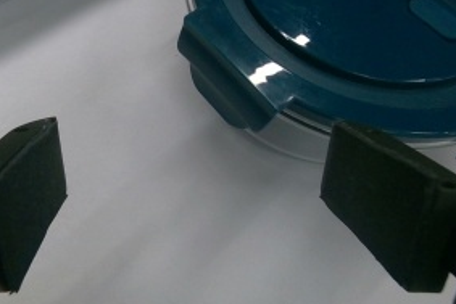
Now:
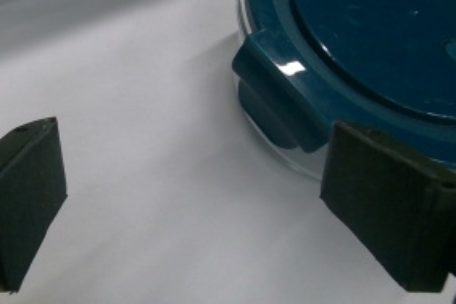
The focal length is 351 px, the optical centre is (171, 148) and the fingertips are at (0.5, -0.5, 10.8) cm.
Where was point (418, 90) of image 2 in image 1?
[379, 55]
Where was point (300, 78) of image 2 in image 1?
[243, 56]
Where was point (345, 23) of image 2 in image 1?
out of view
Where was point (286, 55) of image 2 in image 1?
[225, 32]
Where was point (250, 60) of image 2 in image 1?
[192, 41]
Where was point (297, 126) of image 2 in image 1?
[242, 105]
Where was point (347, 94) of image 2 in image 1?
[302, 71]
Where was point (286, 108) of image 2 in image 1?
[233, 90]
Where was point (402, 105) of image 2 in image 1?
[364, 76]
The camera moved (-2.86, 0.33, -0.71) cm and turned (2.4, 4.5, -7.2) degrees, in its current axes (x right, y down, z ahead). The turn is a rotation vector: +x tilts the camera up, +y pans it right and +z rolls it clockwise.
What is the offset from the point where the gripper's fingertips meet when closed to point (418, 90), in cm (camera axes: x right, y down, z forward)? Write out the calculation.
In image 1: (379, 55)
Lens distortion: small
Corrected for the turn = (379, 55) rotated by (-2.4, -4.5, 7.2) degrees = (350, 98)
Disparity in x = 350 - 418 = -68 px
Pixels from centre = 350 - 171 = 179 px
Depth = (focal length × move right - pixels from centre × move ahead) / disparity = (351 × (-2.86) - 179 × (-0.71)) / (-68) = (-1003.86 - (-127.09)) / (-68) = -876.77 / (-68) = 12.9 cm
Right of the camera = (x - centre x) × depth / focal length = (418 - 171) × 12.9 / 351 = 9.1 cm
Down from the camera = (y - centre y) × depth / focal length = (90 - 148) × 12.9 / 351 = -2.1 cm
Offset = (right, down, depth) - fingertips = (9.1, -2.1, 12.9) - (0.5, -0.5, 10.8) = (8.6, -1.6, 2.1) cm
If I closed now, would that point be between the fingertips? no
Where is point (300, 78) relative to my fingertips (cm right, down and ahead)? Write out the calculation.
In image 1: (243, 56)
Lens distortion: small
Corrected for the turn = (243, 56) rotated by (-2.4, -4.5, 7.2) degrees = (224, 80)
Disparity in x = 224 - 300 = -76 px
Pixels from centre = 224 - 171 = 53 px
Depth = (focal length × move right - pixels from centre × move ahead) / disparity = (351 × (-2.86) - 53 × (-0.71)) / (-76) = (-1003.86 - (-37.63)) / (-76) = -966.23 / (-76) = 12.7 cm
Right of the camera = (x - centre x) × depth / focal length = (300 - 171) × 12.7 / 351 = 4.7 cm
Down from the camera = (y - centre y) × depth / focal length = (78 - 148) × 12.7 / 351 = -2.5 cm
Offset = (right, down, depth) - fingertips = (4.7, -2.5, 12.7) - (0.5, -0.5, 10.8) = (4.2, -2.0, 1.9) cm
If I closed now, would that point be between the fingertips? no
